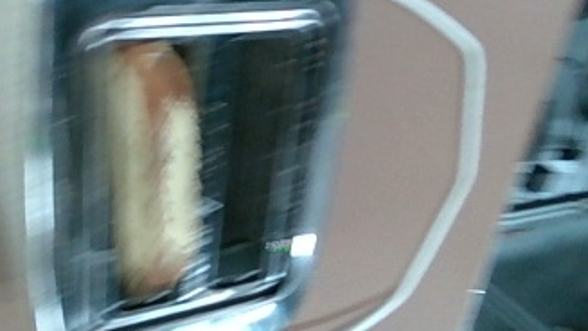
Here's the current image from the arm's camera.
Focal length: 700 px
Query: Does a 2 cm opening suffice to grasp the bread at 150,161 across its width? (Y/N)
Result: N
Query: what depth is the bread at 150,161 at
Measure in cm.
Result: 30.1 cm
